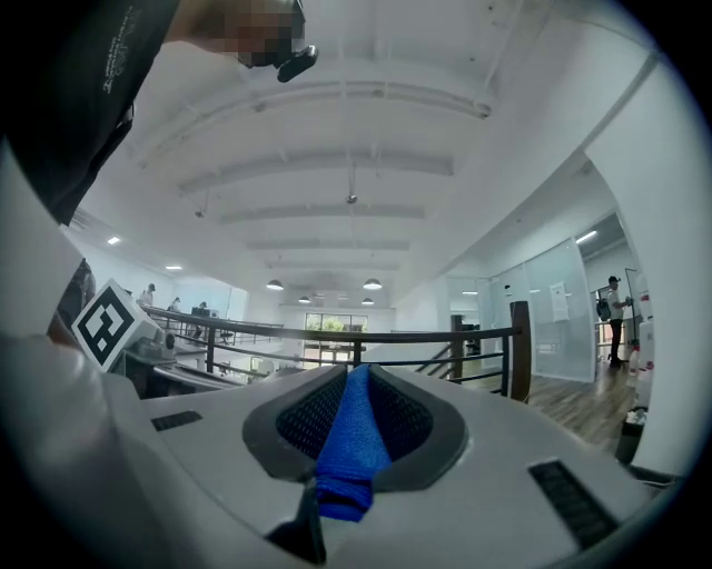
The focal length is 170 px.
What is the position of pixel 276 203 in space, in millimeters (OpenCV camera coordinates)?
(-1860, -1827, 3451)

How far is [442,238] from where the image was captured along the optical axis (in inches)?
117.21

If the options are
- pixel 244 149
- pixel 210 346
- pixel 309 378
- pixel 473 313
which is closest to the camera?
pixel 309 378

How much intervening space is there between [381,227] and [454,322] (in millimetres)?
2909

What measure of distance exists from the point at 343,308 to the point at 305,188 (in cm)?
423.3

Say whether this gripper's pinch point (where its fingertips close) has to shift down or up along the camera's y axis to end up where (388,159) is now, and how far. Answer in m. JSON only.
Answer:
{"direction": "up", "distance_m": 2.125}

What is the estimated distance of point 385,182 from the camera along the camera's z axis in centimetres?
293.1

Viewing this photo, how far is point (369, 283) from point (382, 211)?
78.61 inches

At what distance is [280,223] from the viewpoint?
4112 mm

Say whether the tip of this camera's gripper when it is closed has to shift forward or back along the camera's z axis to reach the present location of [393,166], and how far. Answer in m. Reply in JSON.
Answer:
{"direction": "forward", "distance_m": 2.308}

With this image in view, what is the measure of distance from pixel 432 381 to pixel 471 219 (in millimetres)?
2685

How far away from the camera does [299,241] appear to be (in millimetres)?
4920

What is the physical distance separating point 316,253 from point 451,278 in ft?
13.482

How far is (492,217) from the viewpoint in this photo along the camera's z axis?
1.581 meters

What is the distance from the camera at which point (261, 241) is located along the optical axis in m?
4.827

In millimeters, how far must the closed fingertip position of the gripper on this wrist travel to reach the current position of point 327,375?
18

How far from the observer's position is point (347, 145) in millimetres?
2162

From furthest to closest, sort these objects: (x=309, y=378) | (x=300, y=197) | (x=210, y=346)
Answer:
(x=300, y=197), (x=210, y=346), (x=309, y=378)

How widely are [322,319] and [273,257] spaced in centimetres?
284.4

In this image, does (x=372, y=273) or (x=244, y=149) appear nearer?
(x=244, y=149)

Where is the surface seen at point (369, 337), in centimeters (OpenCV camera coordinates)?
(9.8, 41.9, 125.1)

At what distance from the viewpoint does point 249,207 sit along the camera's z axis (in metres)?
3.441

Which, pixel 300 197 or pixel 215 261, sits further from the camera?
pixel 215 261

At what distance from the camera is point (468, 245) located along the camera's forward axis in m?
2.112

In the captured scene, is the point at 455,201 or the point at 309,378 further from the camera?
the point at 455,201

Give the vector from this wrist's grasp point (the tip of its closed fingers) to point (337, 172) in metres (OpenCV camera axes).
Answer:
(-0.347, -2.063, 2.623)

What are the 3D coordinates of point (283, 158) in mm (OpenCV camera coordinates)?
(-1247, -2105, 2315)
